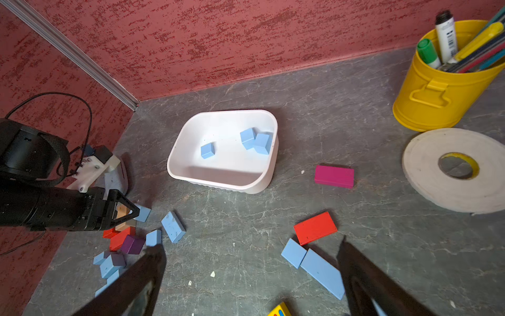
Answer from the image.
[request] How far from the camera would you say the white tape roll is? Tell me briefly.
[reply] It's roughly 26.0 cm from the lens.
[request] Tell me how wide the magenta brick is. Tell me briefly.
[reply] I'd estimate 3.6 cm.
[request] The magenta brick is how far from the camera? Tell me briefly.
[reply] Around 30.6 cm.
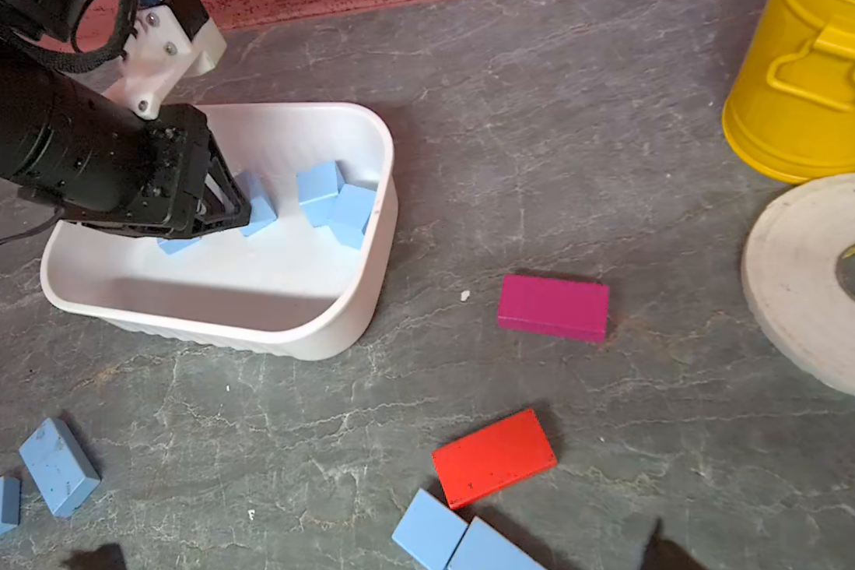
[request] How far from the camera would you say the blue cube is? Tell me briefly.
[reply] It's roughly 39.3 cm from the lens.
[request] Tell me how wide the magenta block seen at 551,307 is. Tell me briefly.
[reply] I'd estimate 3.3 cm.
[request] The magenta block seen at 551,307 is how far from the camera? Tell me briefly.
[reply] Around 30.6 cm.
